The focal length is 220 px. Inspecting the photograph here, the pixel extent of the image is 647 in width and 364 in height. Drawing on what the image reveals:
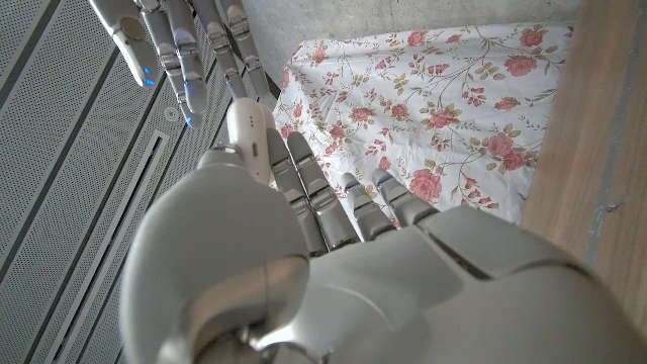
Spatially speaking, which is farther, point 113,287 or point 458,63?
point 113,287

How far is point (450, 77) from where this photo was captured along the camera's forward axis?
671 mm

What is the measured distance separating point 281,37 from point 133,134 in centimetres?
90.4

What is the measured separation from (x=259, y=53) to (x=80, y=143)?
41.51 inches

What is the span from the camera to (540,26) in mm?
609

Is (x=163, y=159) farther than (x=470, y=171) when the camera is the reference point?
Yes

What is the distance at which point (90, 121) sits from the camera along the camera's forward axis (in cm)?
98.0

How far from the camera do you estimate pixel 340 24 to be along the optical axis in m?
1.021

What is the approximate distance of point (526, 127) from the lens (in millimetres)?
554

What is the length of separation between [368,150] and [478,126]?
297 millimetres

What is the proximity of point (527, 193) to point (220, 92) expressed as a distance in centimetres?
156.1

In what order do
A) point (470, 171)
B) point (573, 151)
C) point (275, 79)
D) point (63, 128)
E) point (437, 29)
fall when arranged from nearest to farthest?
point (573, 151)
point (470, 171)
point (437, 29)
point (63, 128)
point (275, 79)

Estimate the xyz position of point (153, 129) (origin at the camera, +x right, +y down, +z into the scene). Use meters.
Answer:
(-0.868, -0.279, 1.186)

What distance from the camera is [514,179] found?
535 mm

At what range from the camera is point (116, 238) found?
1.168m

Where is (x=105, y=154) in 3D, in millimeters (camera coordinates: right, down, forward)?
(-989, -143, 1049)

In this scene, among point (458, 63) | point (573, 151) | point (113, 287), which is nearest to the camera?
point (573, 151)

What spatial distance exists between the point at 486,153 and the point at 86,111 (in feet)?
4.890

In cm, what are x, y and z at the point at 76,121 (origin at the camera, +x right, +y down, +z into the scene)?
(-101.2, -25.3, 94.3)

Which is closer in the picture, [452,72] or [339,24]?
[452,72]

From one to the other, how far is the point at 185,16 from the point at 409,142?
2.021 ft

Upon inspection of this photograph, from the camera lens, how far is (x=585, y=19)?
1.597 feet

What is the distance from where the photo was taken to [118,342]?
1.306 metres
